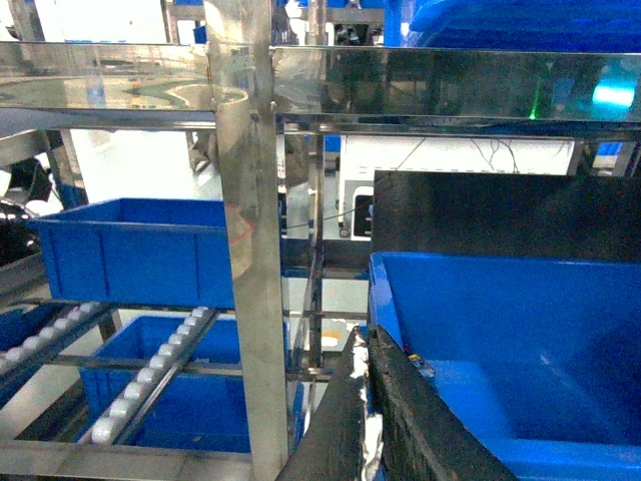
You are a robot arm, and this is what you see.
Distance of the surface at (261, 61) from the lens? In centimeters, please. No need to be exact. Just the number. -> 22
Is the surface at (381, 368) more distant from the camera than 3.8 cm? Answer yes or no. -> Yes
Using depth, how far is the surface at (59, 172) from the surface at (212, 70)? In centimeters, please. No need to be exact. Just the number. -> 94
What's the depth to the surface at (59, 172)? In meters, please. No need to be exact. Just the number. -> 0.96
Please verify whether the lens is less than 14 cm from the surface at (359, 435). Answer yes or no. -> Yes
